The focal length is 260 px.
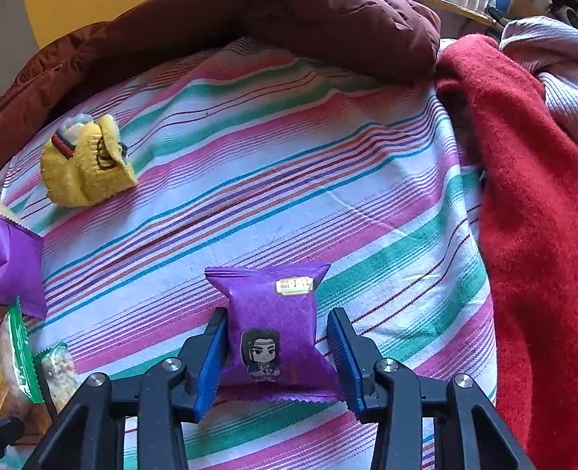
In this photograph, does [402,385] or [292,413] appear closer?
[402,385]

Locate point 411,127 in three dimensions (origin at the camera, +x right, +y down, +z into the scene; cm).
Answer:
(9.4, -8.3, 17.4)

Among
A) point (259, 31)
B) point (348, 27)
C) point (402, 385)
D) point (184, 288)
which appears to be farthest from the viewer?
point (259, 31)

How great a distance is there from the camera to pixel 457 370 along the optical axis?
0.10 m

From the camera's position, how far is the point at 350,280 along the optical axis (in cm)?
13.1

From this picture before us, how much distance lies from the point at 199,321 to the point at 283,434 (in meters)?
0.07

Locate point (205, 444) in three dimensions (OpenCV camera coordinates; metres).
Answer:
(-0.040, 0.101, 0.093)

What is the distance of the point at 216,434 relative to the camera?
0.314ft

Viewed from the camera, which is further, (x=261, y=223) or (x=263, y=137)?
(x=263, y=137)

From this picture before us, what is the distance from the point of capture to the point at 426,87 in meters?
0.19

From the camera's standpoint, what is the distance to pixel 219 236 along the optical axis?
5.53 inches

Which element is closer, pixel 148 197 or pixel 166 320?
pixel 166 320

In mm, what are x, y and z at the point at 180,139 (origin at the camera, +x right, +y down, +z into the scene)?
(-76, -69, 167)

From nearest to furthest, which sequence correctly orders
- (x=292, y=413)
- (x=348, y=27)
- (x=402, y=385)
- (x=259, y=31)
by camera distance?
1. (x=402, y=385)
2. (x=292, y=413)
3. (x=348, y=27)
4. (x=259, y=31)

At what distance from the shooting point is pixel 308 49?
0.20 m

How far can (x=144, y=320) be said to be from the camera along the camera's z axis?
0.391 ft

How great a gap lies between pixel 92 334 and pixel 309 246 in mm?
137

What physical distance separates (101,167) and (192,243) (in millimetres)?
77

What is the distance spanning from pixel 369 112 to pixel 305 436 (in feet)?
0.70

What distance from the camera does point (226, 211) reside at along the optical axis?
146mm

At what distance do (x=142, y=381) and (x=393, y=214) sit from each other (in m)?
0.15

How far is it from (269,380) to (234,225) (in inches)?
3.29

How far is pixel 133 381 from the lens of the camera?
0.07m
